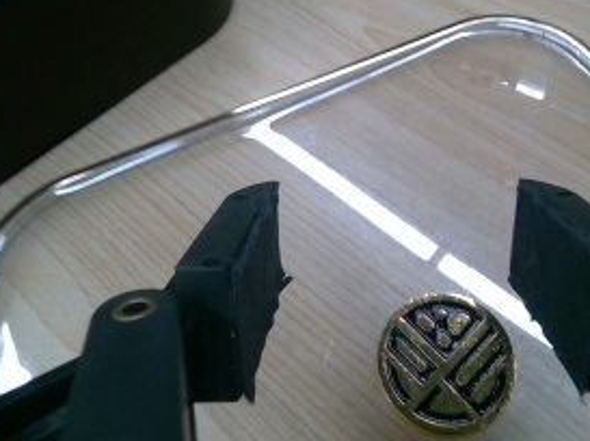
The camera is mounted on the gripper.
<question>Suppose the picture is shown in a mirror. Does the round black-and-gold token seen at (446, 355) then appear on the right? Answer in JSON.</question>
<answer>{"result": "no"}</answer>
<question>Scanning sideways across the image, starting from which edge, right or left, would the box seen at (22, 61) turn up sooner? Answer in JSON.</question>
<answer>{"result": "left"}</answer>
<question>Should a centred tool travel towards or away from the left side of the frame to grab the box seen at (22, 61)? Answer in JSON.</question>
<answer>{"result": "towards"}</answer>
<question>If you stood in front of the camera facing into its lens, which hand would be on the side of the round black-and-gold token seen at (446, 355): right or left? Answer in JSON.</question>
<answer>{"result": "left"}</answer>
